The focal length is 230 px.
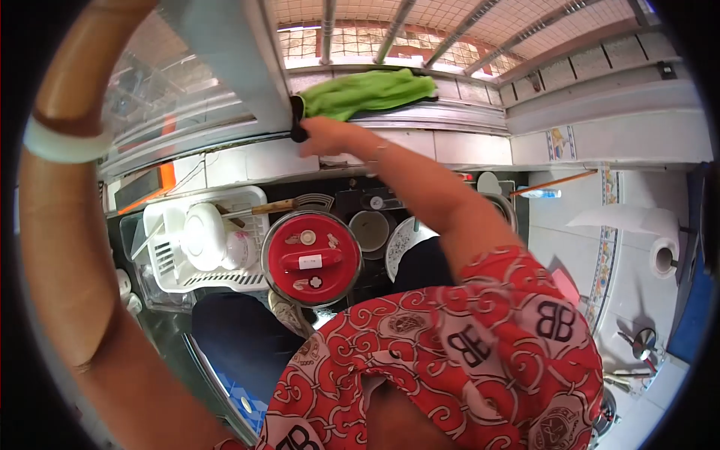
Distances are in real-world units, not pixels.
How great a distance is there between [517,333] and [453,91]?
529 millimetres

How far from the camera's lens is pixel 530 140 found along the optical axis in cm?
42.7

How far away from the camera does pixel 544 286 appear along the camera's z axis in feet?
0.533

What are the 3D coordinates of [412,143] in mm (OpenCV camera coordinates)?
(93, -158, 453)

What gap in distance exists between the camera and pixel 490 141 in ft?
1.619

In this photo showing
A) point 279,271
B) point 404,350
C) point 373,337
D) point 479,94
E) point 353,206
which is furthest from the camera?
point 353,206

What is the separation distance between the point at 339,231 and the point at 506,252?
0.923ft

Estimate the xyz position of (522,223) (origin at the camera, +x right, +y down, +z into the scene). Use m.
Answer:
(0.674, 0.016, 0.836)

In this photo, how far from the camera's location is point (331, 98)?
0.390 m

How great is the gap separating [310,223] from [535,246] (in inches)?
37.70

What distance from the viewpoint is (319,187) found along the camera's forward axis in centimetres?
143.8

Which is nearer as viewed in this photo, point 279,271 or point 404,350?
point 404,350

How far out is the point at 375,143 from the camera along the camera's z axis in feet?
0.998

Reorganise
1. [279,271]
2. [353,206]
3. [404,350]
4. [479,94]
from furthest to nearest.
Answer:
[353,206] → [479,94] → [279,271] → [404,350]

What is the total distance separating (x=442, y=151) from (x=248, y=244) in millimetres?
550

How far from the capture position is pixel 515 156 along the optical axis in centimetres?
49.8

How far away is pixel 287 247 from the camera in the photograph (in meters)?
0.390

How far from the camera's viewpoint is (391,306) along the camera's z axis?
1.080 feet

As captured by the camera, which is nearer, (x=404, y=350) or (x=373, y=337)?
(x=404, y=350)

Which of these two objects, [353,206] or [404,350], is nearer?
[404,350]

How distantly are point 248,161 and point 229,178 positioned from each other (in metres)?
0.051

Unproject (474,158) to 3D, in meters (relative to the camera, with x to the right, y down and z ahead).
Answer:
(0.254, -0.144, 0.492)

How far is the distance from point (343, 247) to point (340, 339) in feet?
0.572
